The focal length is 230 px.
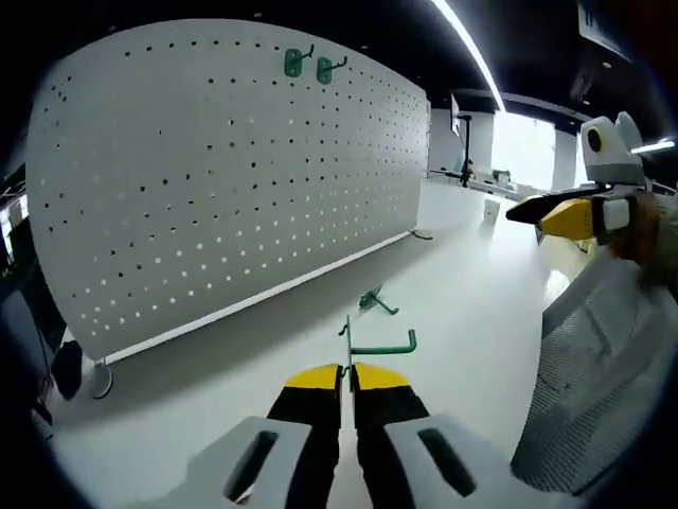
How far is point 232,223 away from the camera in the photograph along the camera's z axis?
0.232 m

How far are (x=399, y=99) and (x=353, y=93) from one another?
14.0cm

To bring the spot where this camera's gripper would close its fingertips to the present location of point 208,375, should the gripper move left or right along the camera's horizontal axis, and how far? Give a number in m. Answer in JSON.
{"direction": "left", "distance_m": 0.135}

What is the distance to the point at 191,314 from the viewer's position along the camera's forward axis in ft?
0.735

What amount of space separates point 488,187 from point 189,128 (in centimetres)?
384.2

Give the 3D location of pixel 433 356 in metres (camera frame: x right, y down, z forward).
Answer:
(0.099, 0.106, 0.214)

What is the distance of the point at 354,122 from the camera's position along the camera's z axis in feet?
0.987

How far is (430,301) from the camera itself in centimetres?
30.5

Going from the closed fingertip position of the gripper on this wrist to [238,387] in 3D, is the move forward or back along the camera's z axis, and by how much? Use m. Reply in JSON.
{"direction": "forward", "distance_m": 0.048}

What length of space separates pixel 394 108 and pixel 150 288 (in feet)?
1.574

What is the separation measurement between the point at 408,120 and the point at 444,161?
503.6 centimetres

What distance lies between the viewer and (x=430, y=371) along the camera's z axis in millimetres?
197

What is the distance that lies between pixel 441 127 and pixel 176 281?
18.884 ft

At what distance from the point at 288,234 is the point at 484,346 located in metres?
0.293

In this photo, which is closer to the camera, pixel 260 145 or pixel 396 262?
pixel 260 145

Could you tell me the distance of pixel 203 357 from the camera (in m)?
0.195

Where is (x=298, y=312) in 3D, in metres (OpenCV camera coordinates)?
(-0.058, 0.069, 0.280)

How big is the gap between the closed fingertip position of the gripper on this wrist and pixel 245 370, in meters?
0.132

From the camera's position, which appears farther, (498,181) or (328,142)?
(498,181)

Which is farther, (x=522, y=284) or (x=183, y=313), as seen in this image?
(x=522, y=284)

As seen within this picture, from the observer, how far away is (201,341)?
8.45 inches

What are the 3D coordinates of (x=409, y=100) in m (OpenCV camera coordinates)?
(0.141, -0.336, 0.374)

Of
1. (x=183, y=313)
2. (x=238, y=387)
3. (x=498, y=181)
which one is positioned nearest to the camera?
(x=238, y=387)

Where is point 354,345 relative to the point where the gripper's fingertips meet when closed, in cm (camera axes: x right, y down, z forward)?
(1.5, 4.4, 10.9)

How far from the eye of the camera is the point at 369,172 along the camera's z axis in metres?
0.367

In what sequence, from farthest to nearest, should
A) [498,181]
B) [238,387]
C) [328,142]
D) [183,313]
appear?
[498,181]
[328,142]
[183,313]
[238,387]

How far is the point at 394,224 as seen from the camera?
0.485 meters
